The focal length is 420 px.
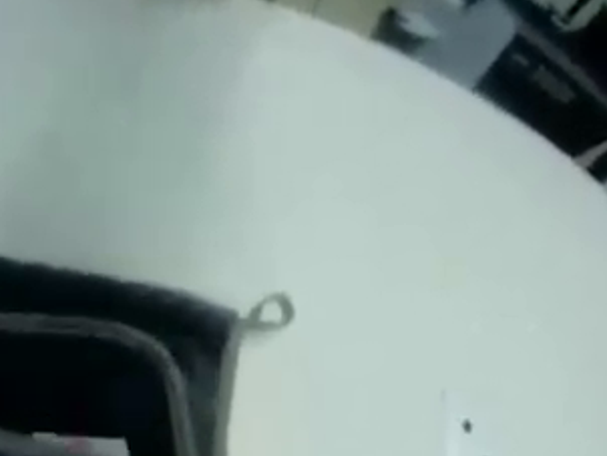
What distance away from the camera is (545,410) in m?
0.320

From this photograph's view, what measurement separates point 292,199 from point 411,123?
0.689ft

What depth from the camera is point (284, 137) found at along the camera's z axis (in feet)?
1.142

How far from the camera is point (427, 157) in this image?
0.426 meters

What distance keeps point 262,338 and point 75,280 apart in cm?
11.3

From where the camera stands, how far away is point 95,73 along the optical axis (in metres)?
0.309

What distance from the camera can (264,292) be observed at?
10.25 inches

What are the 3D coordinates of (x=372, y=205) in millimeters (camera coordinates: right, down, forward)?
(57, -19, 347)

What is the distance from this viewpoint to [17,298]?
0.187 m

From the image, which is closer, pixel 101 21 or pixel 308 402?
pixel 308 402

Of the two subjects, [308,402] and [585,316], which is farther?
[585,316]

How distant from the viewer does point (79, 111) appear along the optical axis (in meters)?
0.281

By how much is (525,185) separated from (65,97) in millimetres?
524

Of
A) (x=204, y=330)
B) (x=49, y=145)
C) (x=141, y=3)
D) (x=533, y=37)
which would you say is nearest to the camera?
(x=204, y=330)

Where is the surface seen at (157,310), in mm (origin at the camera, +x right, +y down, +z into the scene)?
(-78, 43, 218)

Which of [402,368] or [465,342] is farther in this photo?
[465,342]

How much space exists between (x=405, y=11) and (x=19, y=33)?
2.217 m

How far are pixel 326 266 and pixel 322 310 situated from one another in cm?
3.4

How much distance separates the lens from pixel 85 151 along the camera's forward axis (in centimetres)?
26.3

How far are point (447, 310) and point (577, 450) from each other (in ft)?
0.710

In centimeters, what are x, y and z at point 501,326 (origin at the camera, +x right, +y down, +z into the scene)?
(17.8, 7.9, 34.4)

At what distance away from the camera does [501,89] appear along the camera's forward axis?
186.8 cm

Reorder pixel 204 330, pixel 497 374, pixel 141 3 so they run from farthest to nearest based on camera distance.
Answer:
1. pixel 141 3
2. pixel 497 374
3. pixel 204 330
